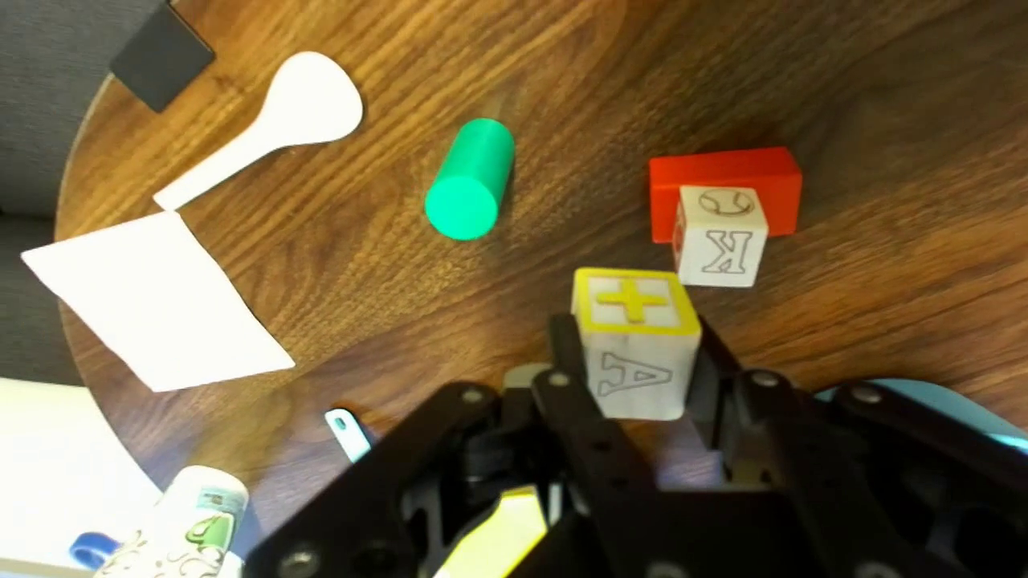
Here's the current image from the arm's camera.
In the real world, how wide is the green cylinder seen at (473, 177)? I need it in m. About 0.028 metres.
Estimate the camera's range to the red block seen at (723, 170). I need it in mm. Roughly 248 millimetres.
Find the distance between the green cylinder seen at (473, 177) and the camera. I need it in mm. I'd say 224 millimetres.
